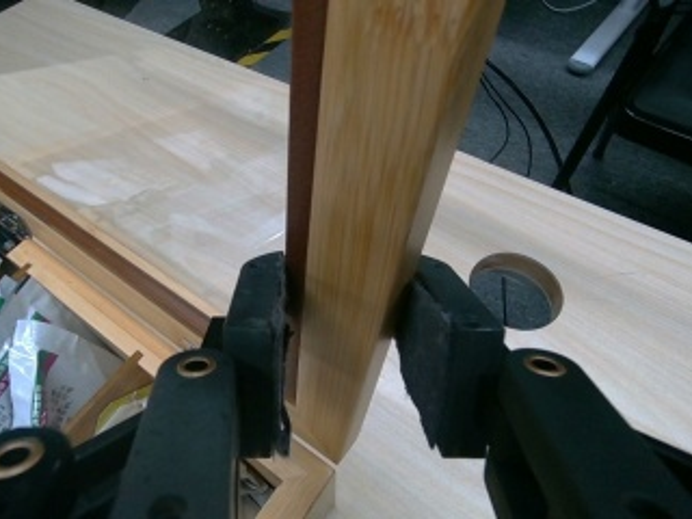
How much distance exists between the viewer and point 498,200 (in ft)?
1.020

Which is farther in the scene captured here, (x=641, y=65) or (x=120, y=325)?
(x=641, y=65)

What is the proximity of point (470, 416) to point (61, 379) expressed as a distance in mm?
152

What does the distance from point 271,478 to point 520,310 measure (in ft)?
0.575

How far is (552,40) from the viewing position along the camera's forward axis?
5.033 feet

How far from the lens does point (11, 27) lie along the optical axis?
0.431 metres

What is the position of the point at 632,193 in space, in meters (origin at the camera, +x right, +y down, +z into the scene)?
(0.668, -0.155, 1.168)

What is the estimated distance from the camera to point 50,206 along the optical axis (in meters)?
0.185

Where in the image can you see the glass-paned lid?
(388, 163)

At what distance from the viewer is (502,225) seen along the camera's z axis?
0.982 ft

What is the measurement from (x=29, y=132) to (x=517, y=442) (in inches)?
15.89

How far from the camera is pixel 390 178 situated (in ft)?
0.231

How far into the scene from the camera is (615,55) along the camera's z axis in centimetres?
148.6

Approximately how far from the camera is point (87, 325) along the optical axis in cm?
17.5

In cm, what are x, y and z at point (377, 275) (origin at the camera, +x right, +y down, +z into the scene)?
(0.5, 0.3, 8.2)

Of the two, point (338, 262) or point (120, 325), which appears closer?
point (338, 262)

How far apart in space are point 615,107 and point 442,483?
29.26 inches
